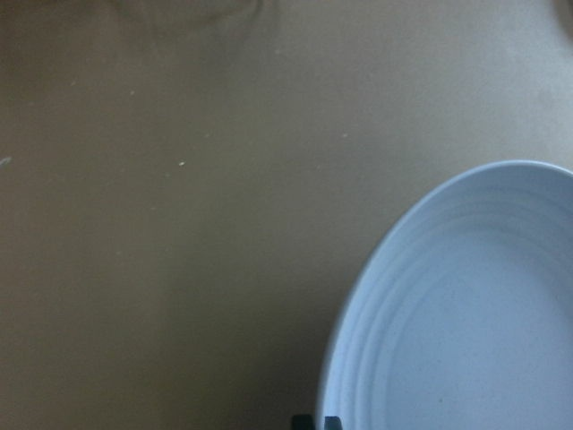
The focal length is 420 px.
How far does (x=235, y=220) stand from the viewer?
228 mm

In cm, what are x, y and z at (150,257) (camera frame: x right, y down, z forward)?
(-6.8, 2.0, 21.0)

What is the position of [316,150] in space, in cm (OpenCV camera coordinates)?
(1.8, -4.1, 25.3)

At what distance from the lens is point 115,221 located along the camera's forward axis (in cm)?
20.6

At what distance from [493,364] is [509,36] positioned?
0.26 m

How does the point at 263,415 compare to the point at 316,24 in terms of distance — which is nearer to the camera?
the point at 263,415

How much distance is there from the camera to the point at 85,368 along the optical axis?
192mm

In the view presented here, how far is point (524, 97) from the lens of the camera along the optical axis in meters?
0.32

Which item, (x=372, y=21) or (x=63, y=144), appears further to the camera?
(x=372, y=21)

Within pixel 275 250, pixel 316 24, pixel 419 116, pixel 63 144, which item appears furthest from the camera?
pixel 419 116

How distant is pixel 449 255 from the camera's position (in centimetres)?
19.7

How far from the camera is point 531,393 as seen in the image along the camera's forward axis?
0.20 meters

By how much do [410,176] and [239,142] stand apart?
11.7cm

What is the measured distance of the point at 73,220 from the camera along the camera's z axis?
200 mm

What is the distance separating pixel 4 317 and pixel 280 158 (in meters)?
0.16

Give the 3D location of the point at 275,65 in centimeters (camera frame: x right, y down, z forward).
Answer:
(-0.7, -9.1, 25.0)

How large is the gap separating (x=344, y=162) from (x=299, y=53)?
0.239ft

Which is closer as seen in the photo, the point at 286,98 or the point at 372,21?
the point at 286,98

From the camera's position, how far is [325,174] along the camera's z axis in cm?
25.3

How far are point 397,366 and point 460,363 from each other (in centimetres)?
3.4

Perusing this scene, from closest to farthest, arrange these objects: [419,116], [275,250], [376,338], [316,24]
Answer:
[376,338], [275,250], [316,24], [419,116]

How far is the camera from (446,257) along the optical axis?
19.6cm

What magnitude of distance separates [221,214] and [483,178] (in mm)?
131
